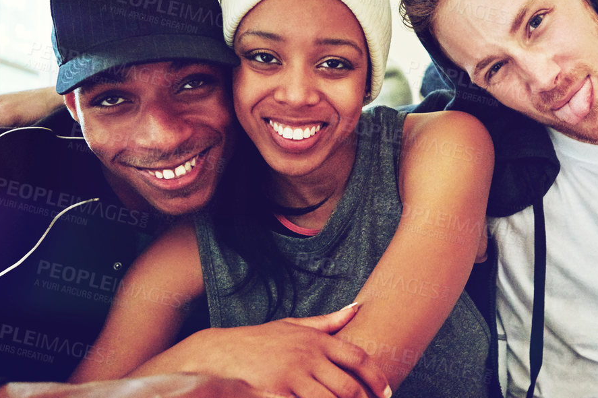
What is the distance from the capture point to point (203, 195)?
1158 millimetres

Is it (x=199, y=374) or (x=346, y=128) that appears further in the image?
(x=346, y=128)

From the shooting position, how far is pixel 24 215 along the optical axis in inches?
46.8

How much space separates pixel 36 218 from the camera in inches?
47.0

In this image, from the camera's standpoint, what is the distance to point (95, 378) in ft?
3.57

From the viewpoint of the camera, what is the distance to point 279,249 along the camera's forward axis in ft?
3.75

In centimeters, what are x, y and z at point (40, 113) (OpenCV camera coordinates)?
(-52, -18, 141)

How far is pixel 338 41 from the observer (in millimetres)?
1054

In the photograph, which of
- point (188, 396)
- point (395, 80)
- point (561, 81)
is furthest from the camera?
point (395, 80)

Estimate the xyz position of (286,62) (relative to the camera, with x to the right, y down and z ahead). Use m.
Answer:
(-0.02, -0.22, 1.06)

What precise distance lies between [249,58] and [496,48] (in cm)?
43

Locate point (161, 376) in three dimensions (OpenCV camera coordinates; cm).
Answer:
(-17, 22, 86)

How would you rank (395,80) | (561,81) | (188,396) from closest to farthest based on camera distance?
(188,396) < (561,81) < (395,80)

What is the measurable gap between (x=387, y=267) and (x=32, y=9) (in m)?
3.10

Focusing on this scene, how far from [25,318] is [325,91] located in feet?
2.14

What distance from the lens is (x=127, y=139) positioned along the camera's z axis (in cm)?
113

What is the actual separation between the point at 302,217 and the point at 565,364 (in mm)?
547

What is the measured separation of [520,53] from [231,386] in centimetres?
72

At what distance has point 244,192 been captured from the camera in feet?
3.89

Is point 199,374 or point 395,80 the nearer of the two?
point 199,374

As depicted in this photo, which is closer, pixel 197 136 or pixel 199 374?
pixel 199 374

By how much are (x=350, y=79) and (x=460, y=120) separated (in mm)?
203

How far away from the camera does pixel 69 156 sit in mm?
1242
